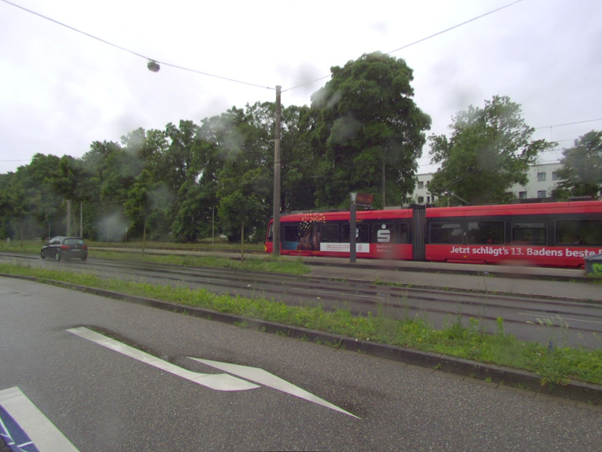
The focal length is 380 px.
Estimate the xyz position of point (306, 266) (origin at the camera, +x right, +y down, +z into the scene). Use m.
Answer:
(0.26, 1.76, 16.98)

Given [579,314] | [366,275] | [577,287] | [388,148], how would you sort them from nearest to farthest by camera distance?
[577,287]
[366,275]
[579,314]
[388,148]

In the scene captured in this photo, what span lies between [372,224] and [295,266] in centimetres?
870

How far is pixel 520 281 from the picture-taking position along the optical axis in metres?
12.9

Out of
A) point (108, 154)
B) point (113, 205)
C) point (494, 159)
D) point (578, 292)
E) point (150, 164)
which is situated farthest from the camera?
point (108, 154)

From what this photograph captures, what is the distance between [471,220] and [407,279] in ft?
28.6

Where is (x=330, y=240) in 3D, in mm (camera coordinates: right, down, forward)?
(2271, 1079, 28541)

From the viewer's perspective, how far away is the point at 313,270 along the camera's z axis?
17193 millimetres

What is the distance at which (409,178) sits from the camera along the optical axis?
3711cm

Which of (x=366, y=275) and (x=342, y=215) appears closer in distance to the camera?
(x=366, y=275)

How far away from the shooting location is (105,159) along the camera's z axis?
217 feet

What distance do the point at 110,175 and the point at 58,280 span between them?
176 ft

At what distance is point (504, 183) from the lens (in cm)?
4007

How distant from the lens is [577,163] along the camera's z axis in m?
47.4

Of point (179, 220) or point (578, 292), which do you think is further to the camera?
point (179, 220)

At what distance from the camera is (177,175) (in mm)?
53035

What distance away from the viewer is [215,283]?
13.0m

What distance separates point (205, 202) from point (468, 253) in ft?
112

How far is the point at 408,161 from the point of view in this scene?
3551 centimetres

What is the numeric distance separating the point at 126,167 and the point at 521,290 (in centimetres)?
5954

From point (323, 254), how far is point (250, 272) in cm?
974

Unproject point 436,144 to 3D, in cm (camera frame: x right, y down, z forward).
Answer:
(2074, -1215, 5809)

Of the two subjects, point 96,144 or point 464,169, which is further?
point 96,144
